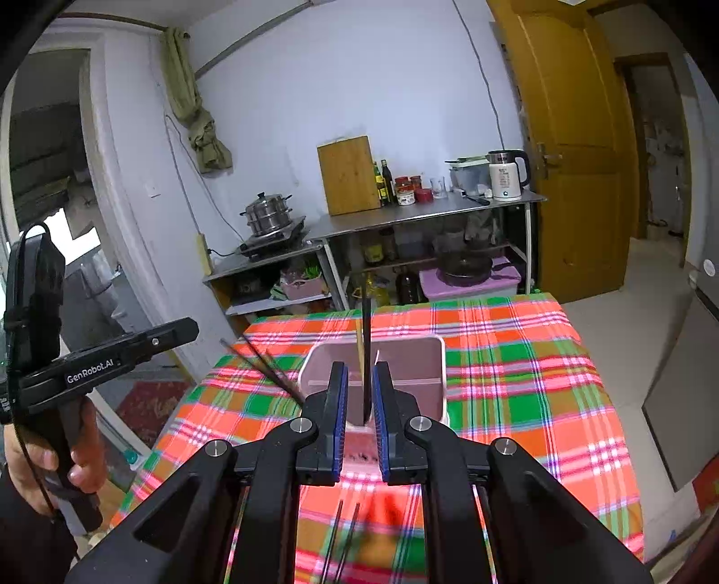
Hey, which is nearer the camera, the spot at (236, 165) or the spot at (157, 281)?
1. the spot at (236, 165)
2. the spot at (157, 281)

2. the spot at (157, 281)

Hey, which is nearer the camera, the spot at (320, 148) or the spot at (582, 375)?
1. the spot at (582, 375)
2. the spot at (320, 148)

1. the spot at (582, 375)

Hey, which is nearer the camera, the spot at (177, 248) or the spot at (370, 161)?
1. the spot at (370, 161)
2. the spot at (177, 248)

2. the spot at (177, 248)

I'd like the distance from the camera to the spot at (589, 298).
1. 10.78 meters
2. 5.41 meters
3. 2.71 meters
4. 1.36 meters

4. 1.36 meters

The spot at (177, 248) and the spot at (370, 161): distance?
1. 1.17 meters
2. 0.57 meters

1. 1.17 meters

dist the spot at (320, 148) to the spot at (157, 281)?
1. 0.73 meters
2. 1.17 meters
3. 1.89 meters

2. 1.17 meters

